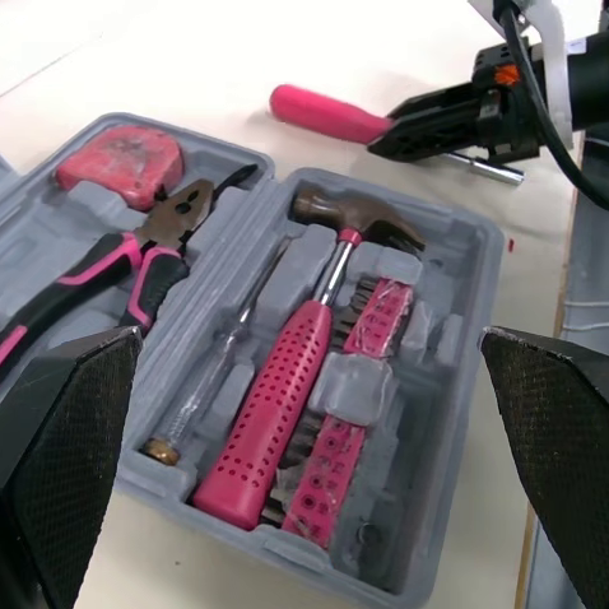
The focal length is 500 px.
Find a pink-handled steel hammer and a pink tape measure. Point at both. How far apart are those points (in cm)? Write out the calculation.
Pink-handled steel hammer: pixel (297, 384), depth ~ 20.2 cm
Pink tape measure: pixel (119, 158), depth ~ 28.1 cm
Difference in the image plane ~ 14.9 cm
Depth difference = 28.1 - 20.2 = 7.9 cm
Total distance = sqrt(difference in the image plane**2 + depth difference**2) = sqrt(14.9**2 + 7.9**2) = 16.9 cm
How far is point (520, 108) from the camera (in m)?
0.269
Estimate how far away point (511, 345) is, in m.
0.093
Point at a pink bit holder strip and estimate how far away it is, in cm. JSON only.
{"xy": [329, 469], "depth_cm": 18.1}
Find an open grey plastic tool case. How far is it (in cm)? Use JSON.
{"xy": [12, 223], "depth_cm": 25.8}
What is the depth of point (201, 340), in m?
0.214
